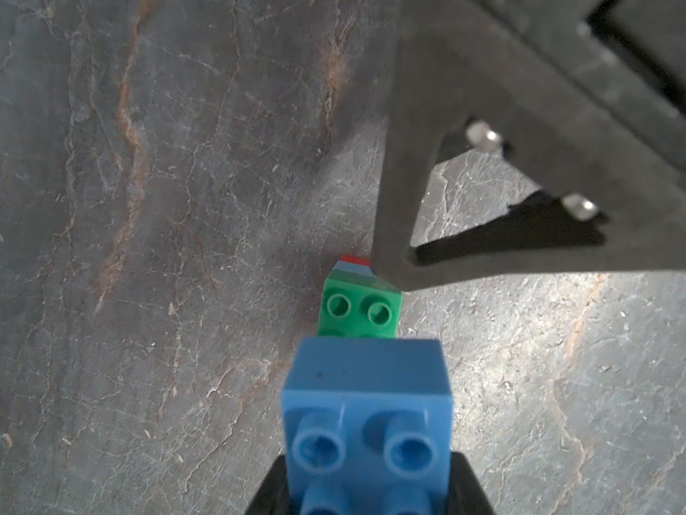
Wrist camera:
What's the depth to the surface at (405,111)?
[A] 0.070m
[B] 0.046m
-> A
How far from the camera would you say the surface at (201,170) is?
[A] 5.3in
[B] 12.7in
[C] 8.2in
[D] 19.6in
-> C
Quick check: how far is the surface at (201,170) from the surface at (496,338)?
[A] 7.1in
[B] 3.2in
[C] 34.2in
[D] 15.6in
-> A
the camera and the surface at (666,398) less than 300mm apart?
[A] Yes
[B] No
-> A
